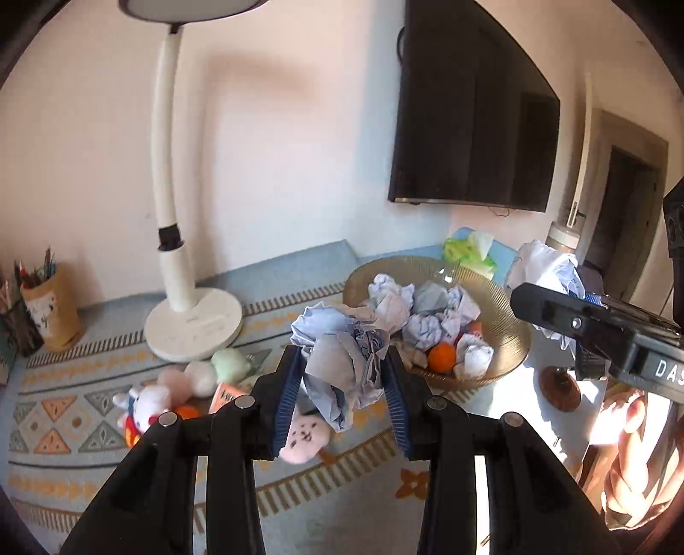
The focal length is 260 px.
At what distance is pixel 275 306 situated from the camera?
0.411 m

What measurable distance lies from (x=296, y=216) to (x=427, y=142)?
0.911 ft

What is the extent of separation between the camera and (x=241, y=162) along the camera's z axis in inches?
14.43

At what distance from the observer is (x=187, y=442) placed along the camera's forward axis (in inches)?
2.37

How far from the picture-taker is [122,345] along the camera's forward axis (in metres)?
0.285

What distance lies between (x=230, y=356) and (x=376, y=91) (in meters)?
0.510

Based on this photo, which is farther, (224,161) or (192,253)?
(192,253)

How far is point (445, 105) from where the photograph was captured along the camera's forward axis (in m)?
0.378

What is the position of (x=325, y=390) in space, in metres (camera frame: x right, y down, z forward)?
(-0.006, 0.045, 0.106)

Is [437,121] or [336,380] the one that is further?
[437,121]

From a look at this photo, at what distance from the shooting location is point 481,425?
0.066 meters

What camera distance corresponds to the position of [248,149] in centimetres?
36.1

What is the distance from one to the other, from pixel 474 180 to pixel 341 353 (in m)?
0.578

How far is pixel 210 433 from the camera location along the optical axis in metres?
0.065

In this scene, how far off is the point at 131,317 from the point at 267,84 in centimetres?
43.9

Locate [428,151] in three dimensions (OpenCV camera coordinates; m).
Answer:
(0.163, -0.242, 0.413)

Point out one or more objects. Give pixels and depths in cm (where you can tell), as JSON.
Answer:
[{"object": "crumpled paper ball", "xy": [342, 363], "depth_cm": 10.4}, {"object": "orange", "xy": [441, 357], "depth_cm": 30.2}, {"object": "patterned tablecloth", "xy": [77, 401]}, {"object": "ribbed golden bowl", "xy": [508, 316]}]

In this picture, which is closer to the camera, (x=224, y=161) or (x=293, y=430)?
(x=293, y=430)
